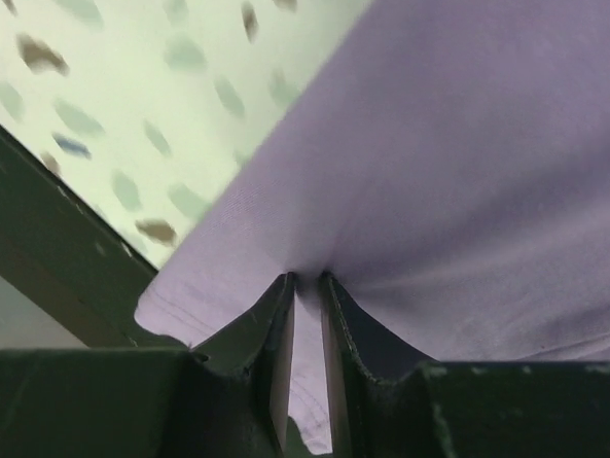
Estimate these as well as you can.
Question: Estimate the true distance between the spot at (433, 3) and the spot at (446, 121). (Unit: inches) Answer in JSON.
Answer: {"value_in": 1.1}

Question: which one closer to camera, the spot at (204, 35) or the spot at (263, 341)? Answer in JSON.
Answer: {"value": "spot at (263, 341)"}

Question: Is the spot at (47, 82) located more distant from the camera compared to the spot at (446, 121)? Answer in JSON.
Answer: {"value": true}

